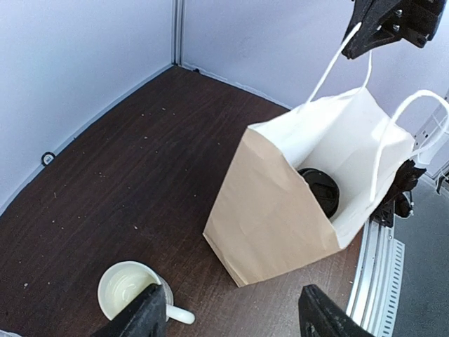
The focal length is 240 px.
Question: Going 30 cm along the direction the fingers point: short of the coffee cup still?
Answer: no

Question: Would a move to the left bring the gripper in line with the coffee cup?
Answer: yes

